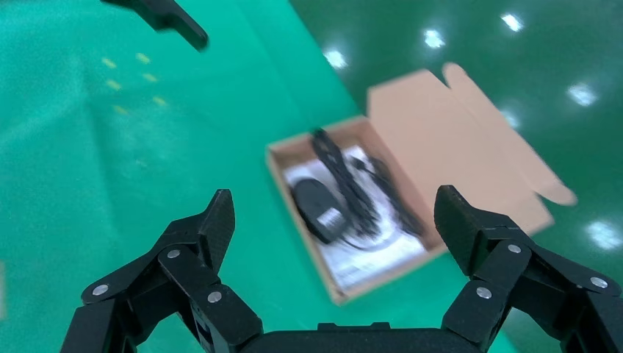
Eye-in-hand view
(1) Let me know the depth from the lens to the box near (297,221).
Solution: Roughly 18.7 inches.
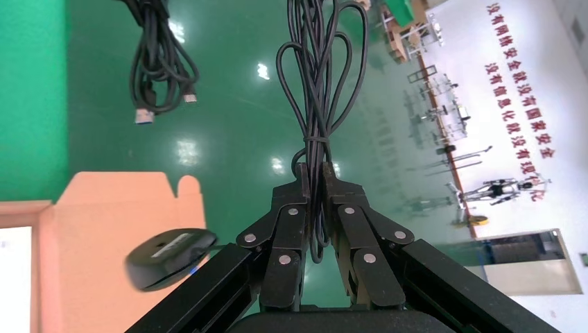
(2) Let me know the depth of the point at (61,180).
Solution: Roughly 17.8 inches.
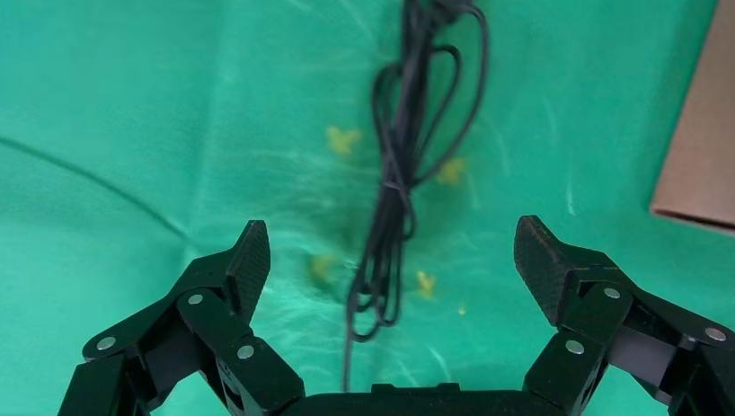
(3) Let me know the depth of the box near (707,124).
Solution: Roughly 8.4 inches.
